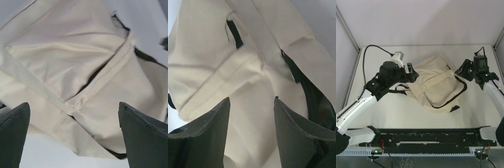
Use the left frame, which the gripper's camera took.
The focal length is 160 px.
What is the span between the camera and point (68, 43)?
0.261 m

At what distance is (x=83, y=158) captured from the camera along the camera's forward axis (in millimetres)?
388

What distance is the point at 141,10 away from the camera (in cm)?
60.8

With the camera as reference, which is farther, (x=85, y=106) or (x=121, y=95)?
(x=121, y=95)

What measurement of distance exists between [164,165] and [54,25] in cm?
26.0

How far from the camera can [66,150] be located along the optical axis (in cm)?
37.5

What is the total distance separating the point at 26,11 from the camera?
0.291 meters

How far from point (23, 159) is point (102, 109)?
0.197 m

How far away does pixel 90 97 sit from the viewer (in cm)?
28.3

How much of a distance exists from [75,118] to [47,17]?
195 mm

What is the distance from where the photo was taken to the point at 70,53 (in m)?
0.265

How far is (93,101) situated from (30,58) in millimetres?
139

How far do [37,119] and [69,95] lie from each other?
0.087 meters

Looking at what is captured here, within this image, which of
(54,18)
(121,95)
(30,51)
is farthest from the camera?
(121,95)

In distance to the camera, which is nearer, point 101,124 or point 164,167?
point 164,167

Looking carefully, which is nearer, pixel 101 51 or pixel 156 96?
pixel 101 51

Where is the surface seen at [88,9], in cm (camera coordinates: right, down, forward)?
(0.8, -14.4, 31.2)

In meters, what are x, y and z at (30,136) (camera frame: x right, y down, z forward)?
(-0.119, 0.117, 0.347)

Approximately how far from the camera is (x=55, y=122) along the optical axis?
312 mm

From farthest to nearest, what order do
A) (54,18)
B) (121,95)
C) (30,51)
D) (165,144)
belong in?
(121,95) > (54,18) > (30,51) > (165,144)

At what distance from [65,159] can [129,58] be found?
0.876ft

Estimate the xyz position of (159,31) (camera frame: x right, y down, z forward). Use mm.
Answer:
(285, -199, 626)

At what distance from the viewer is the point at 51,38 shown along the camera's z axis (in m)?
0.251
